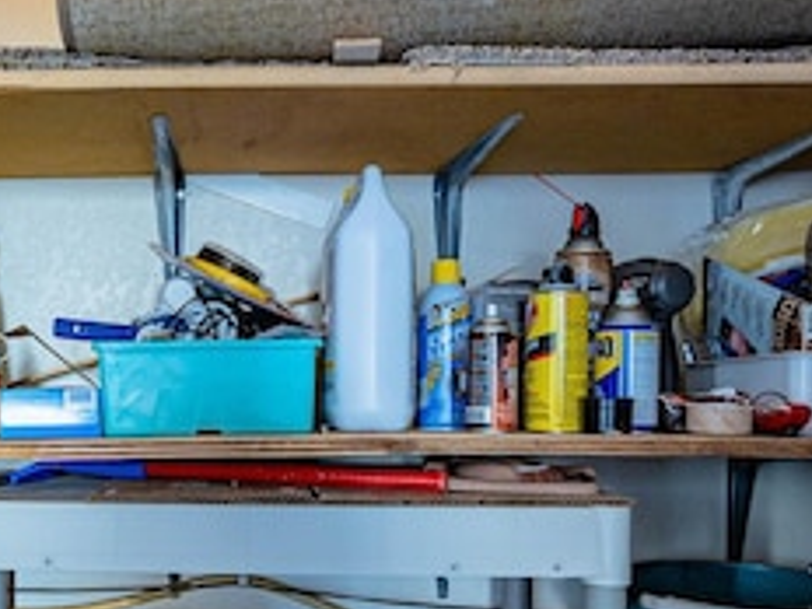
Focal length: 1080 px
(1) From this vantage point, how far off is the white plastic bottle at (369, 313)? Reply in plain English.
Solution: About 128 cm.
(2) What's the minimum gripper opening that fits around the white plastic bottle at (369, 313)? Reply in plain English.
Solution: I'd put it at 10 cm.
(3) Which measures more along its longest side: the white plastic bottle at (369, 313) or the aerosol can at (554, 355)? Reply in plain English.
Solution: the white plastic bottle
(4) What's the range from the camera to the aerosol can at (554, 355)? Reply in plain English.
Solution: 125 cm or so.
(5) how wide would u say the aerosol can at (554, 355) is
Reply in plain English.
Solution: Something like 7 cm.
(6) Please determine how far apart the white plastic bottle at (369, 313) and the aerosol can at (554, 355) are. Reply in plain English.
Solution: That's roughly 22 cm.
